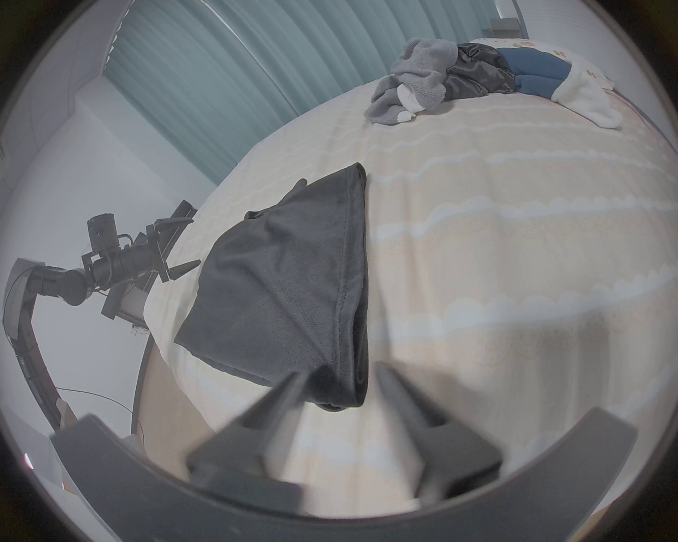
**What distance separates the point at (x=242, y=281) from the camera? A rough figure will do. Spell it out.**
Twenty-two centimetres

**what's the real distance the point at (x=262, y=112) to the point at (x=436, y=194)
A rough figure will do. Spell it out.**
One hundred ninety centimetres

**the camera and the point at (x=462, y=264) more than 4.6 centimetres apart?**
Yes

**Of the point at (x=455, y=240) and the point at (x=275, y=353), which is a longer way from the camera?**
The point at (x=275, y=353)

**Would you say the point at (x=436, y=194) sits under 30 centimetres away from the camera?**
Yes

**does the point at (x=262, y=112) sit closer to the lens than the point at (x=192, y=161) does**
Yes

**If you stretched a string from the point at (x=462, y=264) straight to the point at (x=192, y=161), how long would it be? A rough figure will do. Spell it out.**
Two hundred ninety-four centimetres

